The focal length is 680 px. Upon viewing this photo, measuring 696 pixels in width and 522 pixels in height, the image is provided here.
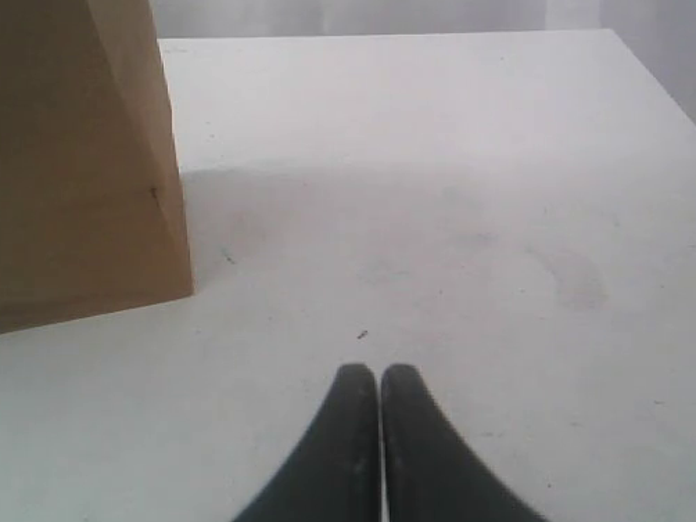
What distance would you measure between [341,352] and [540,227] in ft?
0.520

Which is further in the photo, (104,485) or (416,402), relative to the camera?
(104,485)

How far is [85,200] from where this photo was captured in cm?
32.2

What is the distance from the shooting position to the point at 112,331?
36.5 cm

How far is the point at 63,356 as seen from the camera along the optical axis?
352 mm

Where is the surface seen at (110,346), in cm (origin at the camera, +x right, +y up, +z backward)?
(-12.1, -4.4, -35.6)

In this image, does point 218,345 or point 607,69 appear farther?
point 607,69

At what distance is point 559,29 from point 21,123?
2.101 ft

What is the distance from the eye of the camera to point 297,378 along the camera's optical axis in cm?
33.4

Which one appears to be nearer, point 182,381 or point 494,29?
point 182,381

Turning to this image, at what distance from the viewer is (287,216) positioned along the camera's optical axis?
1.448ft

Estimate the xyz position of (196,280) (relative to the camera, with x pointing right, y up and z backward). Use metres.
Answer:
(-0.087, -0.011, -0.395)

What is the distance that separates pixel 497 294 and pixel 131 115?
0.685ft

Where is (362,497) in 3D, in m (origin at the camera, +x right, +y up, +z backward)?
(0.002, -0.027, -0.080)

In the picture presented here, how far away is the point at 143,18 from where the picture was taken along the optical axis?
1.233ft

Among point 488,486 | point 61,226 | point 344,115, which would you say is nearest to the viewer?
point 488,486

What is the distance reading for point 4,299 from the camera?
13.81 inches

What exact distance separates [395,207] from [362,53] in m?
0.267

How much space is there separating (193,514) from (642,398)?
0.670 ft

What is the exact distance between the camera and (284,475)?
0.277ft

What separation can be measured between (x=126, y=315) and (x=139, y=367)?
0.041 meters

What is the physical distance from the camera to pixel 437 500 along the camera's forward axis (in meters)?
0.077

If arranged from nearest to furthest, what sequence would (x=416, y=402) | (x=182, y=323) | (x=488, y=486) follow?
(x=488, y=486) < (x=416, y=402) < (x=182, y=323)
